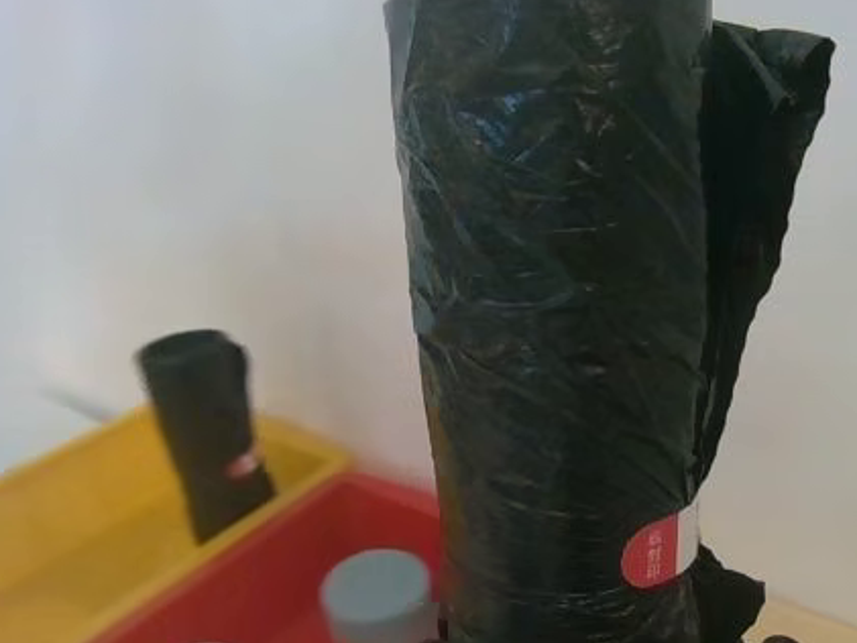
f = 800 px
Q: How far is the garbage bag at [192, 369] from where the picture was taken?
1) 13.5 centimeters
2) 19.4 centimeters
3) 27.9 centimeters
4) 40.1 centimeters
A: 4)
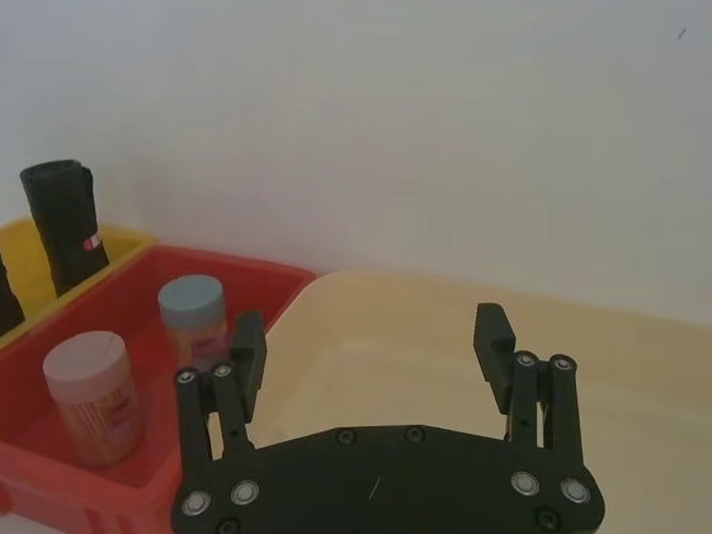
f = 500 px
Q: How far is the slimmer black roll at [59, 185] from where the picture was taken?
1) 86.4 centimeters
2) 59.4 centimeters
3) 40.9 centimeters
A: 3)
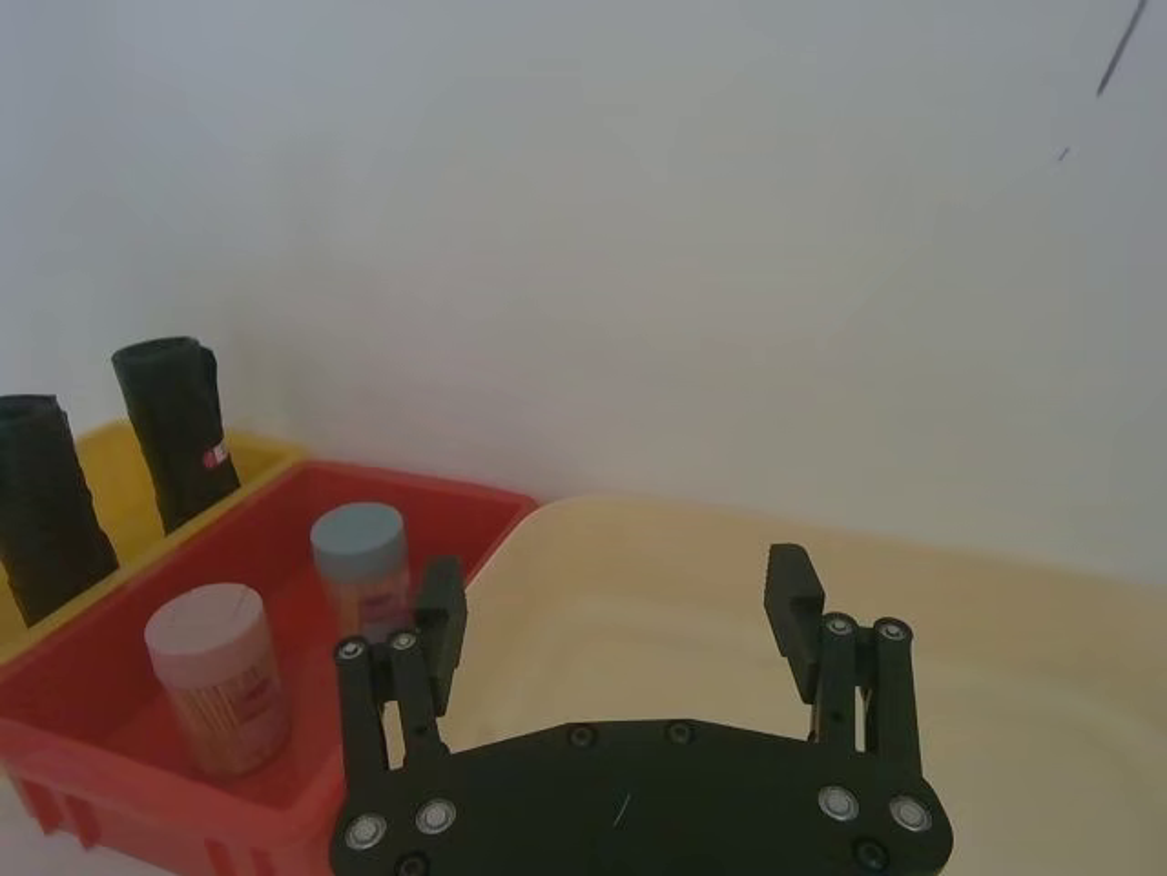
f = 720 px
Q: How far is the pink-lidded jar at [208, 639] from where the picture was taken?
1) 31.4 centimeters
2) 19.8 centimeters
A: 1)
